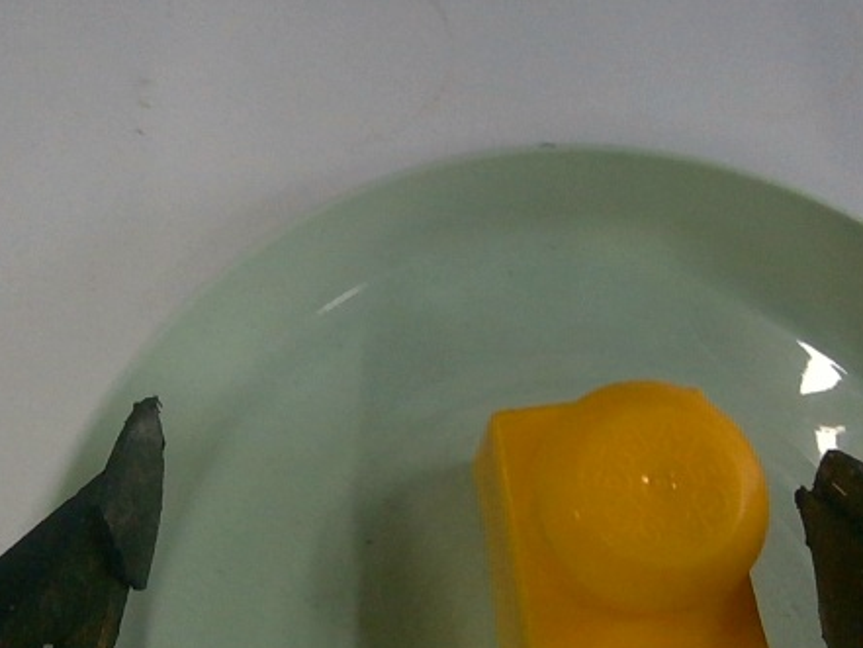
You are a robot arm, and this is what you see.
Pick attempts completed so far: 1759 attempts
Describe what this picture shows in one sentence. A yellow-orange toy block with a round stud sits on a pale green dish on a white surface, with dark gripper fingertips on either side.
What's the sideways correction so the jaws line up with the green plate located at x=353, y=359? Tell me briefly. My estimate is 18 millimetres left.
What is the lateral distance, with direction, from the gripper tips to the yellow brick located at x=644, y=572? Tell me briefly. About 17 millimetres right.
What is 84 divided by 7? It's 12.
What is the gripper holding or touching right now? It doesn't appear to be holding anything; its fingers are apart on either side of the block.
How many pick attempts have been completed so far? 1759 attempts have been completed so far.
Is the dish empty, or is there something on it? It isn't empty; a yellow-orange block is on it.
